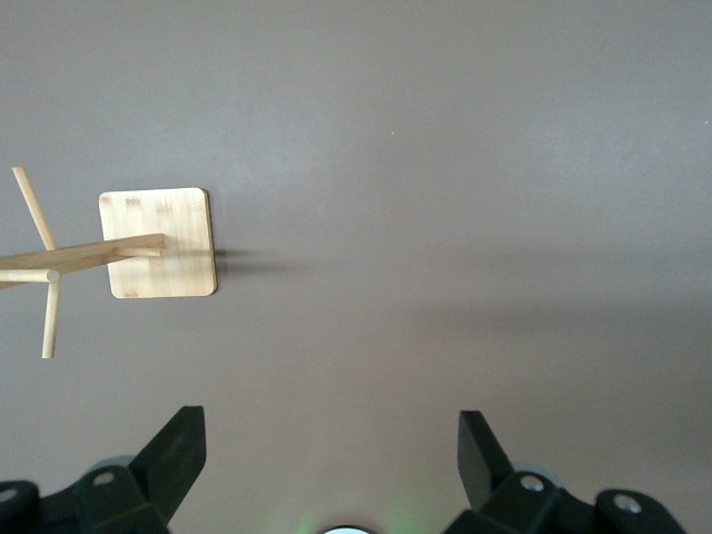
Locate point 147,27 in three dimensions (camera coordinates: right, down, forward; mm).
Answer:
(-296, -342, 596)

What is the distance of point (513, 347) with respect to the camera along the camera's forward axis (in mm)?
655

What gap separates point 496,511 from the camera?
3.64 inches

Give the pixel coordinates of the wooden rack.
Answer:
[156,243]

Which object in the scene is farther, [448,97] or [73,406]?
[73,406]

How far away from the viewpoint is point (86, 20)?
598 millimetres

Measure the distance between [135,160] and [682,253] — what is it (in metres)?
0.81

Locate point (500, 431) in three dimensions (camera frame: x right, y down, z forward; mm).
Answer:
(222, 252, 678)

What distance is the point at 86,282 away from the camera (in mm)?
660

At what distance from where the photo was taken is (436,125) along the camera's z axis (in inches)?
23.84

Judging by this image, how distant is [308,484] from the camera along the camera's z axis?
0.70m

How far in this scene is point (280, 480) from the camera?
70.5 centimetres

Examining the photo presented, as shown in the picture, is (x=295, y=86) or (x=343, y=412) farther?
(x=343, y=412)

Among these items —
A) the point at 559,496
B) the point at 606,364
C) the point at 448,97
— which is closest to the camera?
the point at 559,496

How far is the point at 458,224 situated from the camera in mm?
628

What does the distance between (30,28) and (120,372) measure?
514mm

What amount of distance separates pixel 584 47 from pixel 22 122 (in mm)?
803

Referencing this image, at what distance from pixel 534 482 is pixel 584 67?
644 millimetres
